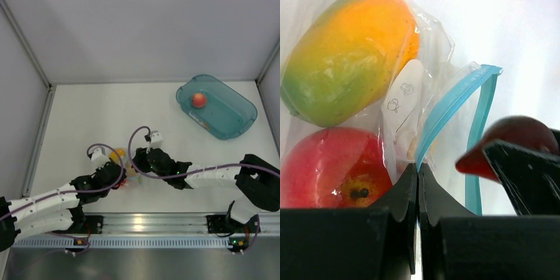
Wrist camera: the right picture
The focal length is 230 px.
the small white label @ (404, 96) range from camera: 16 cm
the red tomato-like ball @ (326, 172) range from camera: 13 cm
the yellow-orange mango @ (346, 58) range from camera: 13 cm
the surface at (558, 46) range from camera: 36 cm
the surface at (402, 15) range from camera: 15 cm
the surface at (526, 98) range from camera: 32 cm
